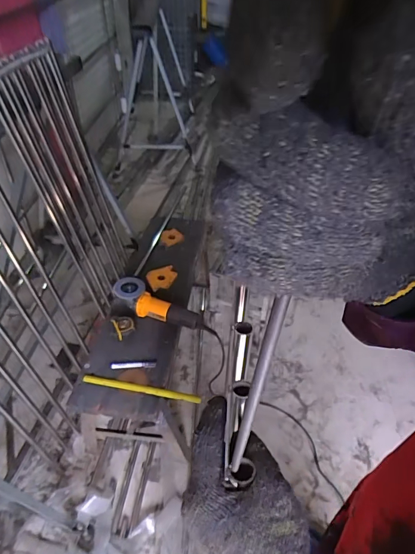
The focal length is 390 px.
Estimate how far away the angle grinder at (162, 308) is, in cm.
124.2
